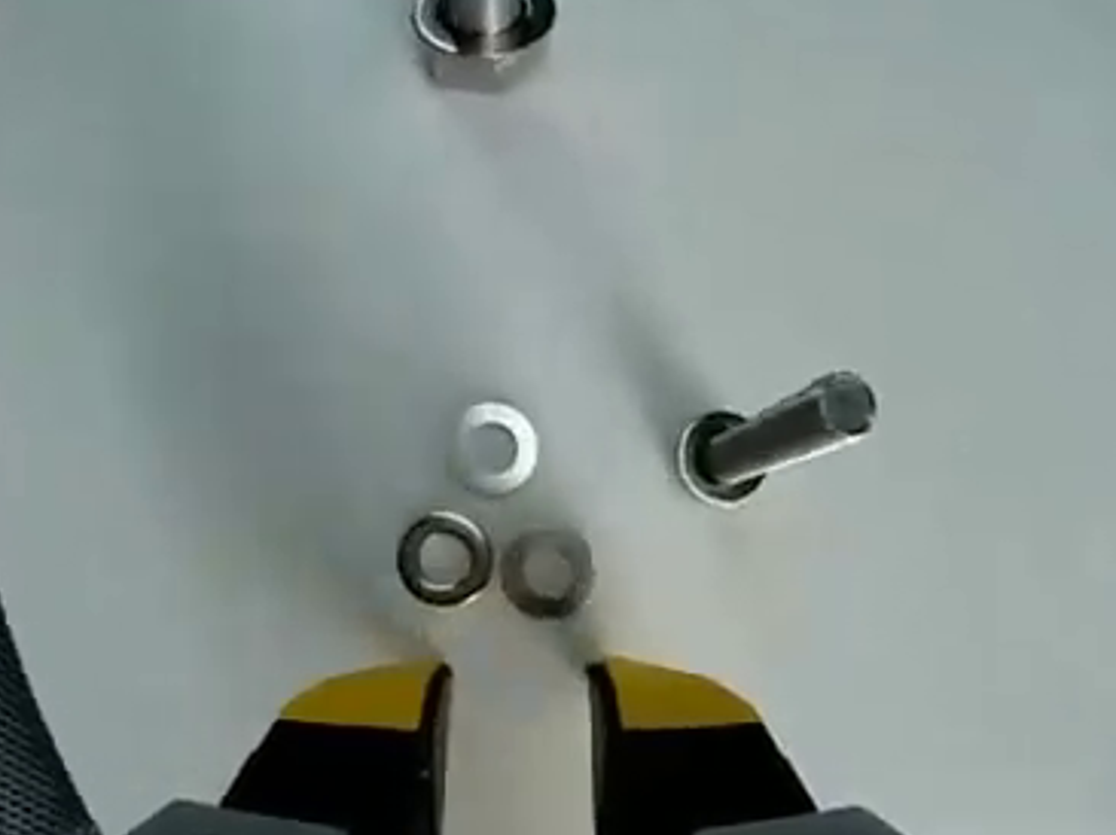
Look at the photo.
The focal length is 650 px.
The distance between the lens and the small metal washer at (440, 525) is 13 centimetres.
The physical width of the small metal washer at (440, 525) comes out to 2 centimetres.
